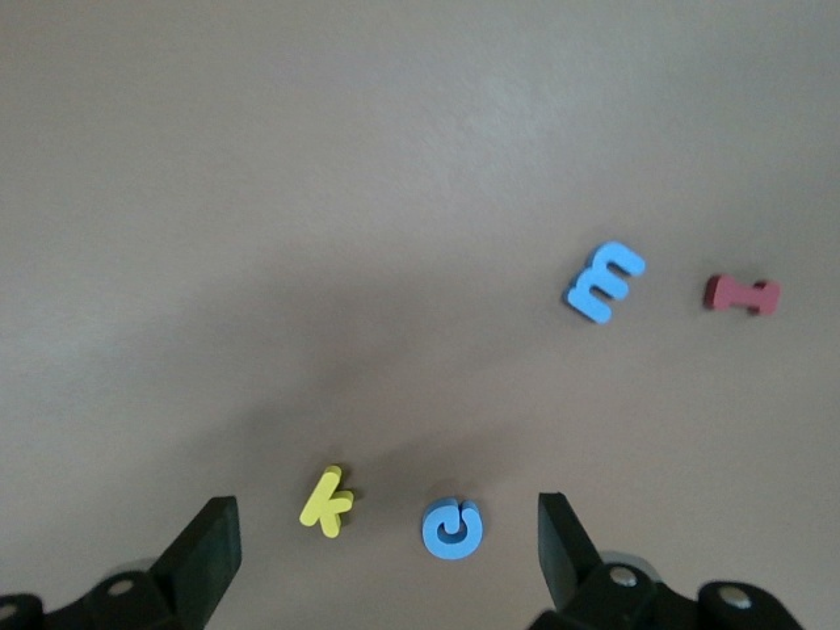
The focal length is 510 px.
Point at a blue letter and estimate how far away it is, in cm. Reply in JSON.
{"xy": [596, 276], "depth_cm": 24.1}
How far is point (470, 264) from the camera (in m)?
0.246
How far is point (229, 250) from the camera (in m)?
0.241
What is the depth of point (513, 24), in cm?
22.6
